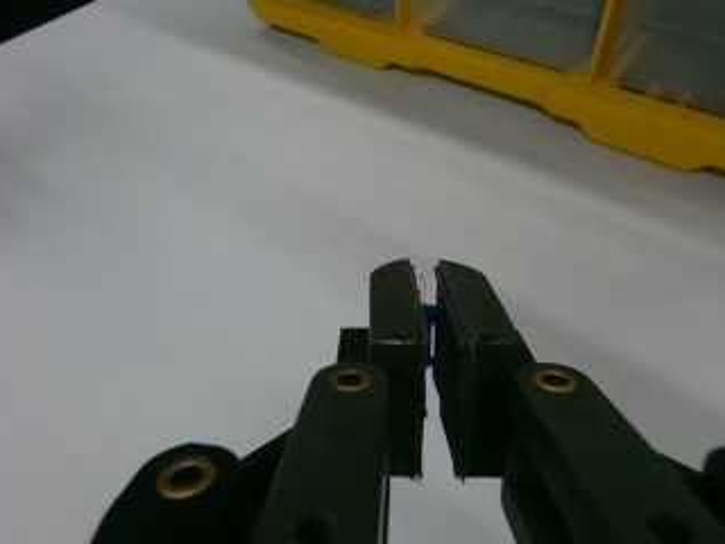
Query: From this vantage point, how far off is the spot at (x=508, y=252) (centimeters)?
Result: The spot at (x=508, y=252) sits about 21.6 centimeters away.
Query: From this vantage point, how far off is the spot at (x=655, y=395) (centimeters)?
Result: The spot at (x=655, y=395) sits about 16.9 centimeters away.
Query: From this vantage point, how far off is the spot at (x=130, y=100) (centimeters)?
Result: The spot at (x=130, y=100) sits about 33.5 centimeters away.
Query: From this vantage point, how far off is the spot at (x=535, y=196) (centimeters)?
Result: The spot at (x=535, y=196) sits about 23.6 centimeters away.
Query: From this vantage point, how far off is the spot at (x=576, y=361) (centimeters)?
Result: The spot at (x=576, y=361) sits about 18.1 centimeters away.
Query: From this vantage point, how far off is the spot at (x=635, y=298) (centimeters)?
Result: The spot at (x=635, y=298) sits about 19.4 centimeters away.
